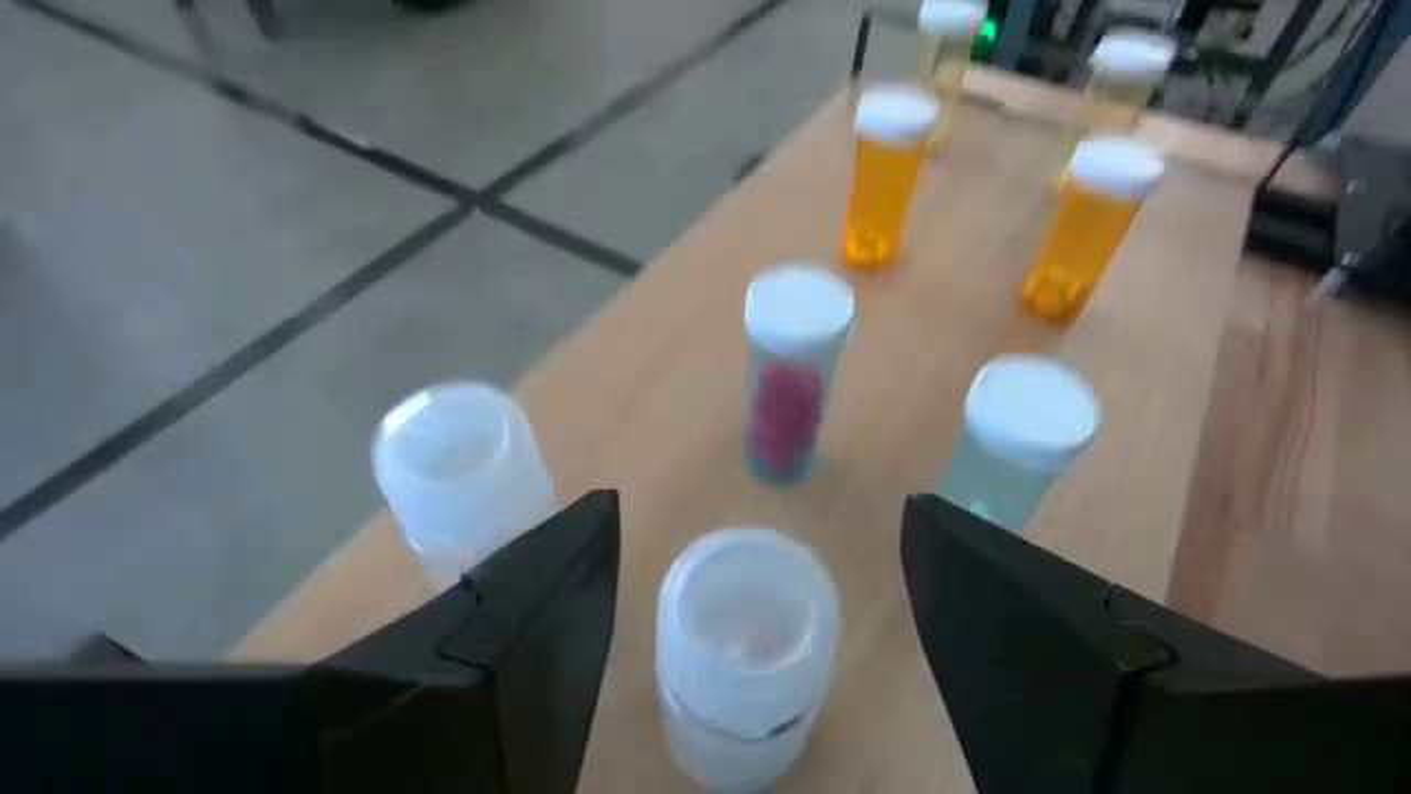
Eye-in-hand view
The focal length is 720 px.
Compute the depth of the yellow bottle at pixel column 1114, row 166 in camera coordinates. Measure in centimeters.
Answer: Around 21.5 cm.
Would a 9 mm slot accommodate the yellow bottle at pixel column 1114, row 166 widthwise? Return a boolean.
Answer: False
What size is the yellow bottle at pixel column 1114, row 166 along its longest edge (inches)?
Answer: Around 2.5 in.
